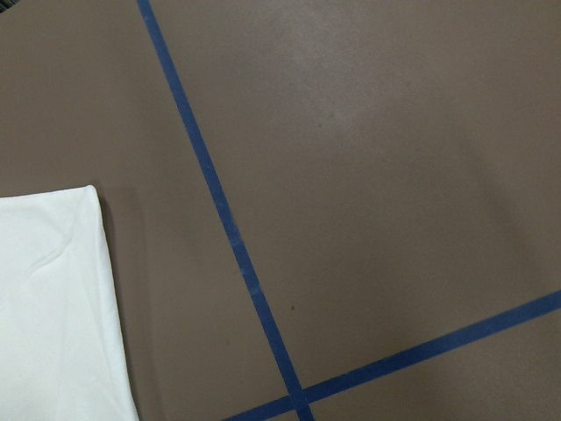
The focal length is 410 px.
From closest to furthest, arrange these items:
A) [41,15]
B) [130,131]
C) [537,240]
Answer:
[537,240] → [130,131] → [41,15]

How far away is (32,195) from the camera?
1.128 feet

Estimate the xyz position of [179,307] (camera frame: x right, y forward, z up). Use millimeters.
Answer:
(-77, 304, -74)

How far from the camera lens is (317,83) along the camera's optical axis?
0.297 metres

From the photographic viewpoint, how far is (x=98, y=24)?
348 mm

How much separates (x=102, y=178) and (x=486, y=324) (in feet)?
0.991

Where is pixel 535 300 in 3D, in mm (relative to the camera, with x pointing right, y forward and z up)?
(157, 250, -57)

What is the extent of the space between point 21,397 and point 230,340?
0.604ft

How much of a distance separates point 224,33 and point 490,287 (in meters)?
0.265

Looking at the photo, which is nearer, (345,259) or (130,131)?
(345,259)

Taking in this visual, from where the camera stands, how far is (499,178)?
0.262 m

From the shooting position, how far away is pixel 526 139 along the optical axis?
261 mm

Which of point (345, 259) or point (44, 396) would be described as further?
point (44, 396)

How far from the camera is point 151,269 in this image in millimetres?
312

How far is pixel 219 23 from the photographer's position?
321 millimetres

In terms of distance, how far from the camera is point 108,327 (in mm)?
305

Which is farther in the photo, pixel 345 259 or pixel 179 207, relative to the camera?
pixel 179 207

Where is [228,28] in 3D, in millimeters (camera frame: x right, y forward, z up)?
(-42, 318, 142)

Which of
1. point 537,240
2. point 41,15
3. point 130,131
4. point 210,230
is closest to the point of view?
point 537,240

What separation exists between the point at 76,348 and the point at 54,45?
0.852 ft

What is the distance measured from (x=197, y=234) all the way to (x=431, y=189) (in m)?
0.171

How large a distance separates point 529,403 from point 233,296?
0.200m

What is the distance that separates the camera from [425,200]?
27.1 cm
